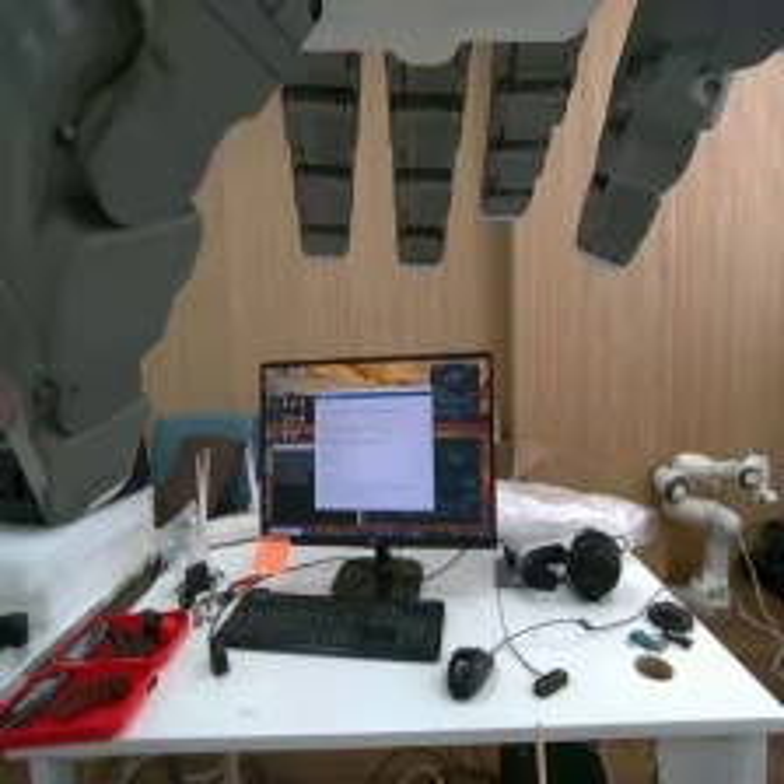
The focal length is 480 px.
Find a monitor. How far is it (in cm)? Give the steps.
Location: (376, 456)
Edge pixels: (262, 471), (490, 465)
Size in the image = sqrt((490 - 262)^2 + (471 - 465)^2) = 228 px
Real size: about 51.4 cm
Depth = focal length * real size / size in the image = 480 * 51.4 / 228 = 108.2 cm
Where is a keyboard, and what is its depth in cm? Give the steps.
Location: (334, 628)
Edge pixels: (230, 619), (443, 632)
Size in the image = sqrt((443 - 230)^2 + (632 - 619)^2) = 213 px
Real size: about 42.5 cm
Depth = focal length * real size / size in the image = 480 * 42.5 / 213 = 95.8 cm
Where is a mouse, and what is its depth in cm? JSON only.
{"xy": [470, 673], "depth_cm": 76.7}
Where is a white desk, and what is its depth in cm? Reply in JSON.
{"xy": [523, 705], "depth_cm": 74.1}
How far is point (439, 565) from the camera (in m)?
1.16
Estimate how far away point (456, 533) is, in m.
1.03
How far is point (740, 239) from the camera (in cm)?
251.1
